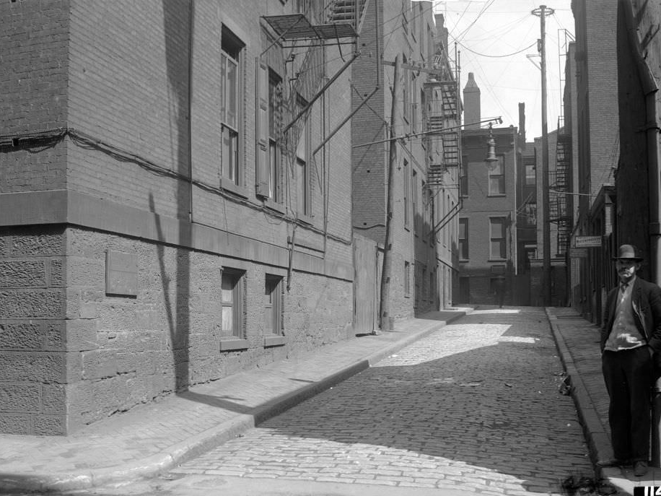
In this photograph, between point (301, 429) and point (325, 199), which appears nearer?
point (301, 429)

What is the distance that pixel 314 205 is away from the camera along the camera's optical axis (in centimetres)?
1709

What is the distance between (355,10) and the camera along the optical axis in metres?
16.1

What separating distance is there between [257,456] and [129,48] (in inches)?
203

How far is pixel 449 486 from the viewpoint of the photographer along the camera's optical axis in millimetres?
6282

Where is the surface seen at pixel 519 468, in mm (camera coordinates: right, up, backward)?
(1674, -1959, -7003)

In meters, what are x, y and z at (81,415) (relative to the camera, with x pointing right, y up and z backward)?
(-2.58, -1.73, -8.09)

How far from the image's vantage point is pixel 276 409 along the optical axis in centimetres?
1011

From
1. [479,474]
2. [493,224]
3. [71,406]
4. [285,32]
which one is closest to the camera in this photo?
[479,474]

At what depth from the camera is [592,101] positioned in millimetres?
29315

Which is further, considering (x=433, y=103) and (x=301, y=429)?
(x=433, y=103)

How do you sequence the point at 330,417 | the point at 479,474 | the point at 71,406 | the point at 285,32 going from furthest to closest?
the point at 285,32, the point at 330,417, the point at 71,406, the point at 479,474

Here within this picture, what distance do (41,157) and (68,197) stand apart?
0.60 m

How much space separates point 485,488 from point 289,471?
170 cm

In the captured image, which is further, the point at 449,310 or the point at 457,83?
the point at 449,310

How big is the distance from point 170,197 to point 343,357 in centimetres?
626

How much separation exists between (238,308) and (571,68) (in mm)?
31432

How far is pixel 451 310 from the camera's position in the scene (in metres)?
38.6

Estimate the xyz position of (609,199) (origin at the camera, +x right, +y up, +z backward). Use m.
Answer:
(7.50, 1.30, -21.25)

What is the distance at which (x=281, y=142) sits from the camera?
15145 mm

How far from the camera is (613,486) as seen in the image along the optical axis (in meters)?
6.07

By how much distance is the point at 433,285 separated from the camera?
35938 millimetres

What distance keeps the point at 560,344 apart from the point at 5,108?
13.8 m
